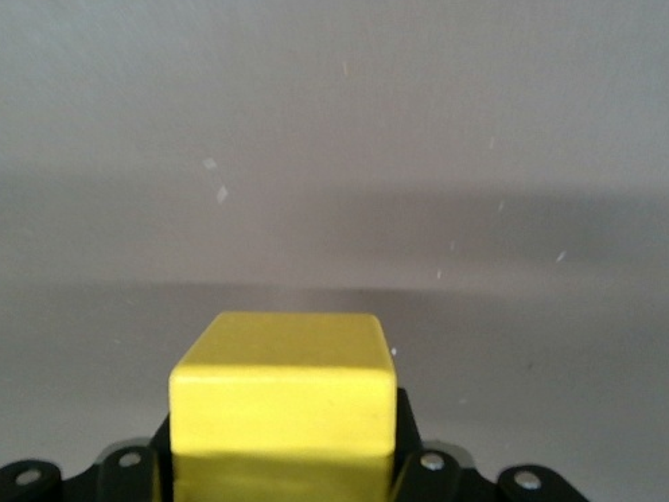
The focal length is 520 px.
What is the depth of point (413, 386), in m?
0.24
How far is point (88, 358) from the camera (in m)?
0.24
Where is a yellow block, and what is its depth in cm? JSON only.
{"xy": [283, 399], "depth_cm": 11.5}
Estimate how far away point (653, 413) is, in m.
0.24
